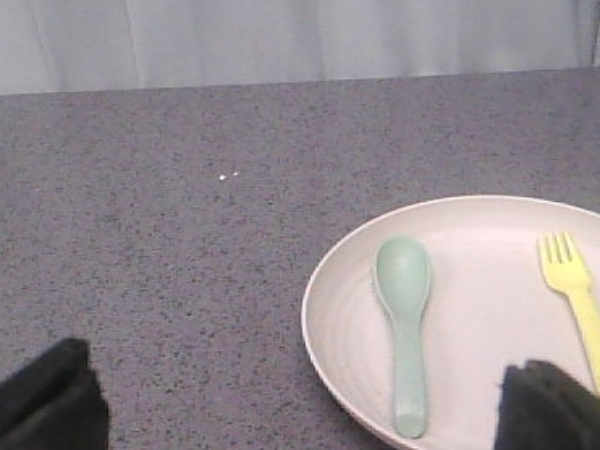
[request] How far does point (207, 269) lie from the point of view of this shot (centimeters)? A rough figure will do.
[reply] 54 cm
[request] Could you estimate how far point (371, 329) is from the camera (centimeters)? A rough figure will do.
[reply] 47 cm
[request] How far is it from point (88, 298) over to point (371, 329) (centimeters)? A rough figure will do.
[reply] 19 cm
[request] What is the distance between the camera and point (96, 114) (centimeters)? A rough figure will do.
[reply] 76 cm
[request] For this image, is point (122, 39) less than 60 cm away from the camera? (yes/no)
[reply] no
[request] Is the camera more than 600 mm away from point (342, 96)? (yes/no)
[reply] yes
